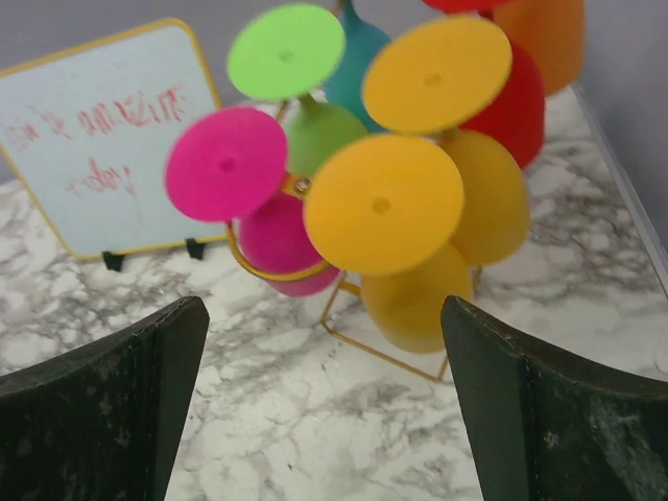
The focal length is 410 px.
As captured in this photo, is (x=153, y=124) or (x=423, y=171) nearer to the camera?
(x=423, y=171)

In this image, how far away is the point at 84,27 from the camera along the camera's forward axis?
21.75 inches

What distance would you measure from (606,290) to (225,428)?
1.613 ft

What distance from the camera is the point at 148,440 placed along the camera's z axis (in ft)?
0.342

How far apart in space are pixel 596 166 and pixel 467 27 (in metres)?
0.404

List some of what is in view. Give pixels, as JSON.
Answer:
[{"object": "yellow glass", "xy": [412, 297]}]

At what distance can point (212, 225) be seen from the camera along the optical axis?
1.929 feet

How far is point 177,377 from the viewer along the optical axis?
0.402 feet

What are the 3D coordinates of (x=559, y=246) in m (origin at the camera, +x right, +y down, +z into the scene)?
(0.270, -0.008, 0.492)

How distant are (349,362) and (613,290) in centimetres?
31.8

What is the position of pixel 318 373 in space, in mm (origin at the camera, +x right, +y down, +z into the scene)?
(-23, 152, 518)

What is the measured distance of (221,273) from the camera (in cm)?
60.8

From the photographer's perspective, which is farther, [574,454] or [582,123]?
[582,123]

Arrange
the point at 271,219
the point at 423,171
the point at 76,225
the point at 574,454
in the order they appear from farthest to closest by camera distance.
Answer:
the point at 76,225 > the point at 271,219 > the point at 423,171 > the point at 574,454

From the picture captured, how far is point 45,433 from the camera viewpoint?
0.069 meters

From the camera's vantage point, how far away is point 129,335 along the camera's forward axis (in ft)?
0.339

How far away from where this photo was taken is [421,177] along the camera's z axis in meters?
0.188

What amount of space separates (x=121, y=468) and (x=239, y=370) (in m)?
0.477
